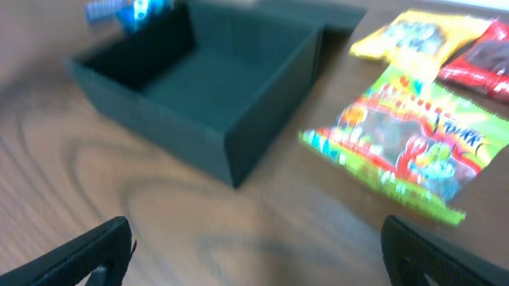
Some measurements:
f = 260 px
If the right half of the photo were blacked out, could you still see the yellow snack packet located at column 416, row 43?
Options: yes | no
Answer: no
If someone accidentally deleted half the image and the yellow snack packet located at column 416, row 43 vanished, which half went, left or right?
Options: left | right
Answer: right
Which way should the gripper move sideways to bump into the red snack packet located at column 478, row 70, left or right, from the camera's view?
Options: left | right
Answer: right
